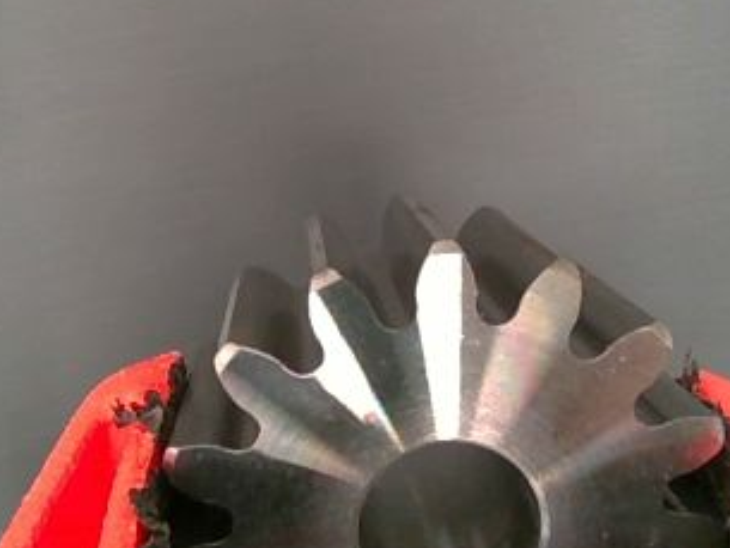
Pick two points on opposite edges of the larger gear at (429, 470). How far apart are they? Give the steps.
Physical size: about 4.4 cm
Edge pixels: (168, 470), (690, 470)
Size in pixels = 690 - 168 = 522 px
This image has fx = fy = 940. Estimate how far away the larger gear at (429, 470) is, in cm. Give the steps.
Depth = focal length * physical size / size in pixels = 940 * 4.4 / 522 = 7.9 cm
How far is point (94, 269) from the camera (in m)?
0.169
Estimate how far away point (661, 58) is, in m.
0.175
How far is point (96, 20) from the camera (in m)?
0.161
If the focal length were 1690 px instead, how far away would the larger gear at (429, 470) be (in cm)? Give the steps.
Depth = focal length * physical size / size in pixels = 1690 * 4.4 / 522 = 14.2 cm
